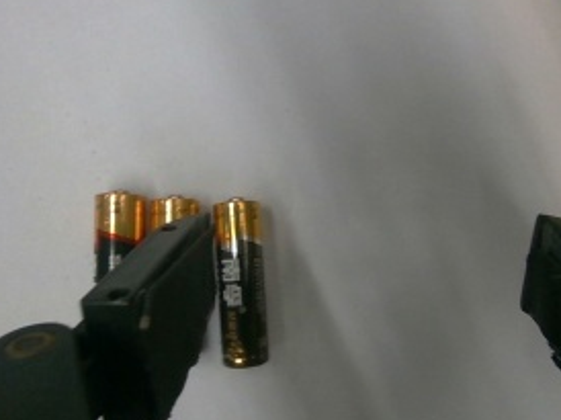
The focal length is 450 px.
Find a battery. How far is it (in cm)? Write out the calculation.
Pixel: (240, 267)
Edge pixels: (235, 199), (245, 367)
Apparent span = √((245 − 235)² + (367 − 199)²) = 168 px
Physical span ≈ 5.0 cm
Depth = focal length × physical span ÷ apparent span = 450 × 5.0 ÷ 168 = 13.4 cm
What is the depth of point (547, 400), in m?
0.162
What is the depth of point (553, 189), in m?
0.166
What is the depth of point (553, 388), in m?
0.162
